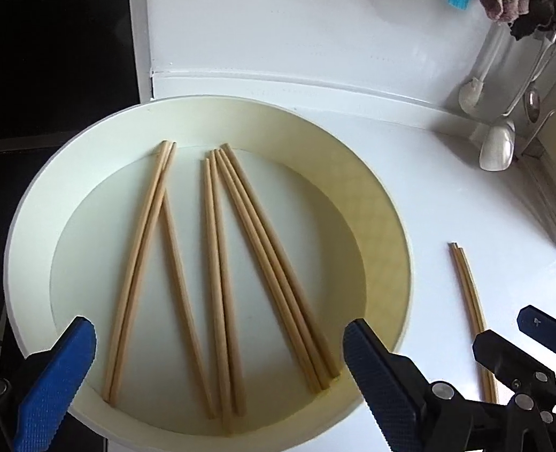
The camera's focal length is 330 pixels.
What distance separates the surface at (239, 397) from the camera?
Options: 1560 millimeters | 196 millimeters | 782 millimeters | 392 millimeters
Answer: 196 millimeters
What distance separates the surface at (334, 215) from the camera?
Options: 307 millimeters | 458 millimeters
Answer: 307 millimeters
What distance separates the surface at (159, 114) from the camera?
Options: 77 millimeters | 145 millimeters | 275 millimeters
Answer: 275 millimeters
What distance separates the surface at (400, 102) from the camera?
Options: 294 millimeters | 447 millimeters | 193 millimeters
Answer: 447 millimeters
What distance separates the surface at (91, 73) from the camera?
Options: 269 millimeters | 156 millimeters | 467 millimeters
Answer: 269 millimeters
